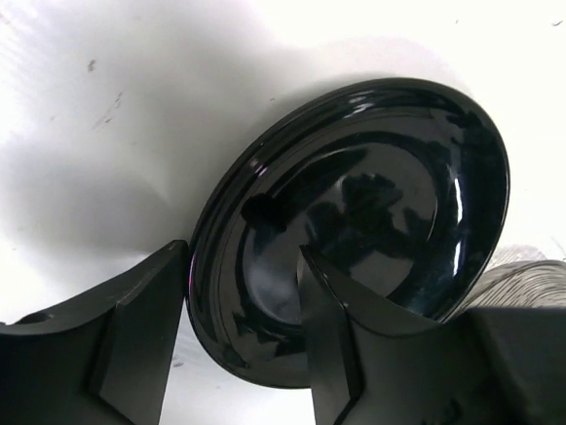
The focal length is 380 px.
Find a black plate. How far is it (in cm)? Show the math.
Position in the image: (384, 174)
Edges: (188, 306), (503, 146)
Size in the image = √((503 - 188)² + (306 - 146)²) = 353 px
Actual size ≈ 15.4 cm
Depth = focal length · actual size / size in the image = 380 · 15.4 / 353 = 16.6 cm
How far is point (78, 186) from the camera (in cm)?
12.6
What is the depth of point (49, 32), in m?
0.105
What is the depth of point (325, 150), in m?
0.144
